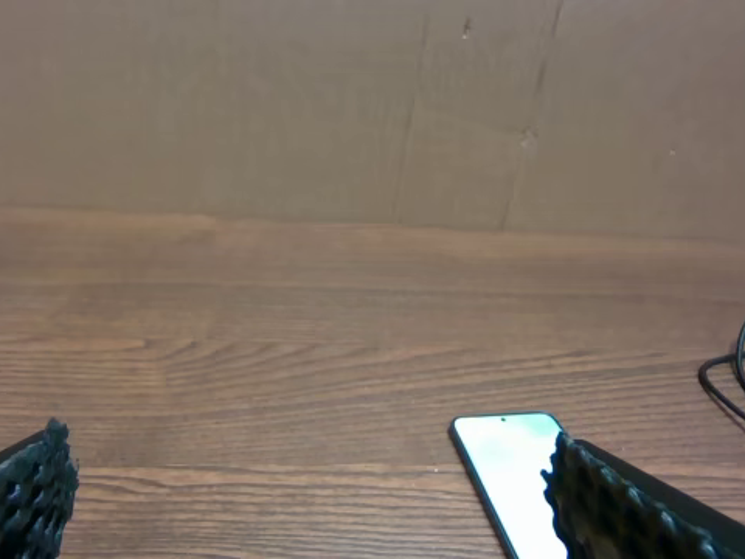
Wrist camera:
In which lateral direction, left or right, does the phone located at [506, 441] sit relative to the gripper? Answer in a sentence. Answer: Relative to the end effector, the phone located at [506, 441] falls on the right.
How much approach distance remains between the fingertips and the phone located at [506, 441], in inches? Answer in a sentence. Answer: The forward offset of the phone located at [506, 441] from the gripper's fingertips along the approach axis is 7 in.
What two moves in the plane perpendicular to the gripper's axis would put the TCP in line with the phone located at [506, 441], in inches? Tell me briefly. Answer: It's 5 in to the right and 6 in down.
